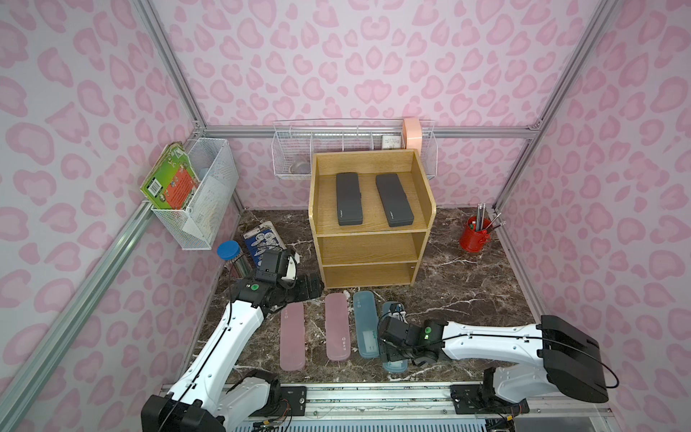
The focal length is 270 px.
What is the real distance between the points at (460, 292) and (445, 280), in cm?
6.6
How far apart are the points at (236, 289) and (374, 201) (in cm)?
44.5
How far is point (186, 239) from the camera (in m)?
0.781
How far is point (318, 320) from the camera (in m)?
0.904
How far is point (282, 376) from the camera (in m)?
0.798
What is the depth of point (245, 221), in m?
1.195
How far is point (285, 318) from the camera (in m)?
0.891
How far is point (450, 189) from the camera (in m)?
1.211
